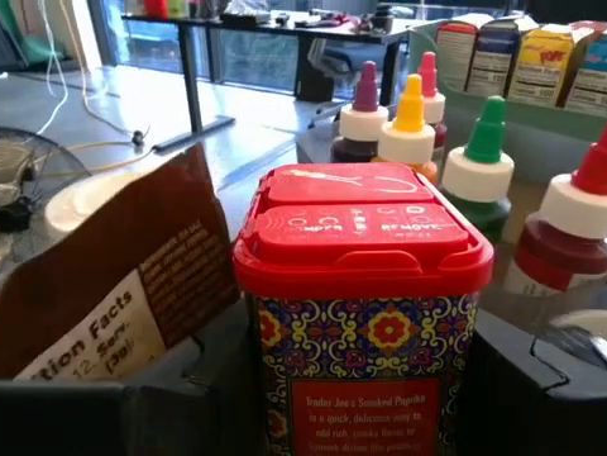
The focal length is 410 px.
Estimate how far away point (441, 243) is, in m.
0.07
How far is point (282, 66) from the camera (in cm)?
357.1
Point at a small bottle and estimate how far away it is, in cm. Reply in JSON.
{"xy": [568, 246], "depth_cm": 15.4}
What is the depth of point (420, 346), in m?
0.07
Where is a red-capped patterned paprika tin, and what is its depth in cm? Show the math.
Location: (363, 259)
Endpoints: (251, 309), (474, 309)
Size in pixels = 474 − 251 = 223 px
Real size ≈ 4.0 cm
Depth = focal length × real size ÷ size in pixels = 410 × 4.0 ÷ 223 = 7.4 cm
